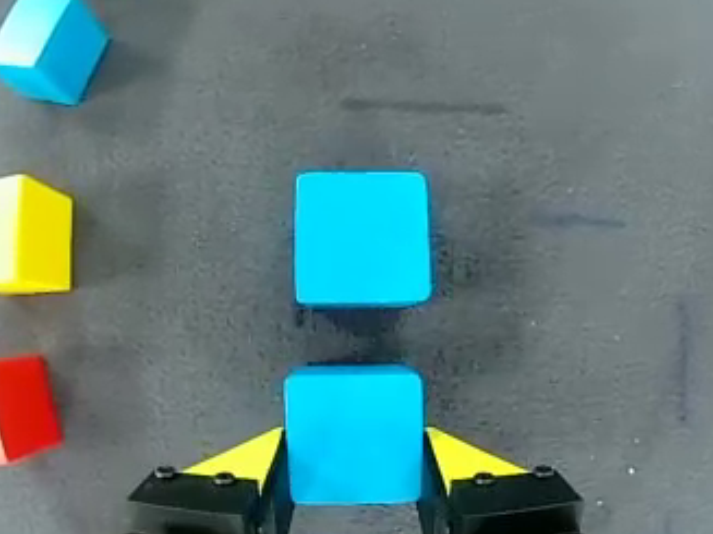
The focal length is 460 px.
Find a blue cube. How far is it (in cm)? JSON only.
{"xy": [354, 434], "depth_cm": 9.0}
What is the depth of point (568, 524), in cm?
6.5
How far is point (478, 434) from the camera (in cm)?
12.4
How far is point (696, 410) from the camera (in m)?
0.127
